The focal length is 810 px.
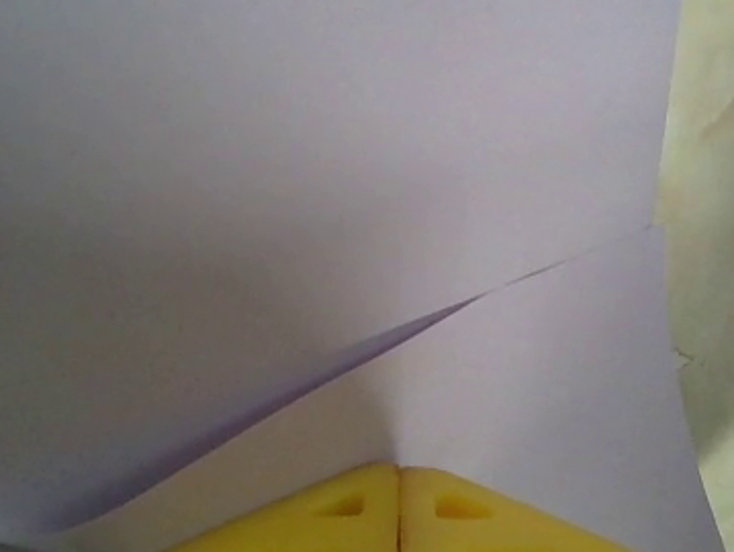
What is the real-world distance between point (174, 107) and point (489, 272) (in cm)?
4.8

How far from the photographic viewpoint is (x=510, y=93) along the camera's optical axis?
88 millimetres

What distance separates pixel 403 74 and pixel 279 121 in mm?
15

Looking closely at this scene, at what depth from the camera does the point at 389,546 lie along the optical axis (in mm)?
74

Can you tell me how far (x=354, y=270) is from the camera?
0.263ft

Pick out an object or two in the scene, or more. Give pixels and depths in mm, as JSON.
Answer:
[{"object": "sheet", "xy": [264, 25], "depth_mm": 64}]

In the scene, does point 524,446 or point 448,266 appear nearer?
point 448,266

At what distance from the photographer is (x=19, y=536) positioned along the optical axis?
0.211 feet

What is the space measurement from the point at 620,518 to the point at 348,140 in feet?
0.322

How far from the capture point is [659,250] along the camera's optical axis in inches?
4.93

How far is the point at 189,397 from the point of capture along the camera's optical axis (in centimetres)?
7.1

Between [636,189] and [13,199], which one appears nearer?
[13,199]

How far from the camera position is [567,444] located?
0.399ft

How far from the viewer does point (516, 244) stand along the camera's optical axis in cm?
9.8

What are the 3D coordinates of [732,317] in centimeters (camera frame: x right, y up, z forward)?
(7.4, -0.8, 16.1)

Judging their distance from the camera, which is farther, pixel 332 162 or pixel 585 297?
pixel 585 297

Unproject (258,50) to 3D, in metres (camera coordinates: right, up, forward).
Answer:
(-0.009, 0.018, 0.064)

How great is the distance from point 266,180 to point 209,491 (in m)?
0.029
